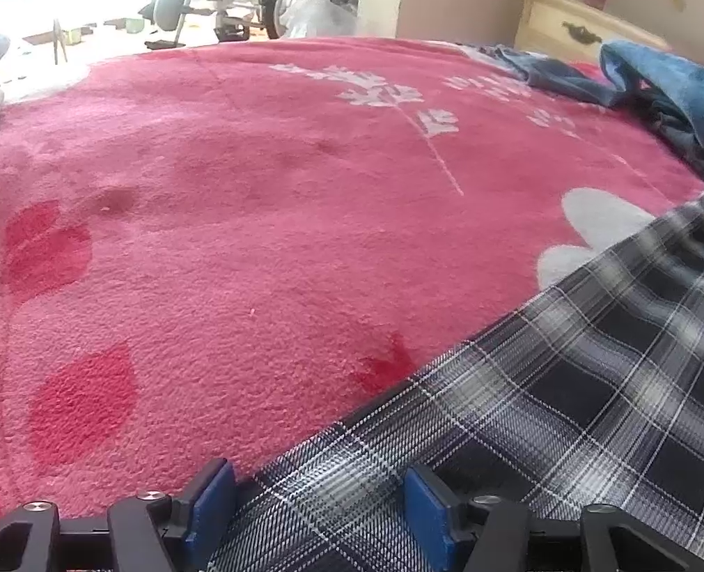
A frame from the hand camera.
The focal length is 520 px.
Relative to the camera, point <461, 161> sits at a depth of 32.4 cm.
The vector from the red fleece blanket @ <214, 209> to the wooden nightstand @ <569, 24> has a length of 127.1 cm.
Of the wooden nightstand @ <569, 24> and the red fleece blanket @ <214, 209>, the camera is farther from the wooden nightstand.
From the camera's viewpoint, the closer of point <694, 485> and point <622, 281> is point <694, 485>.
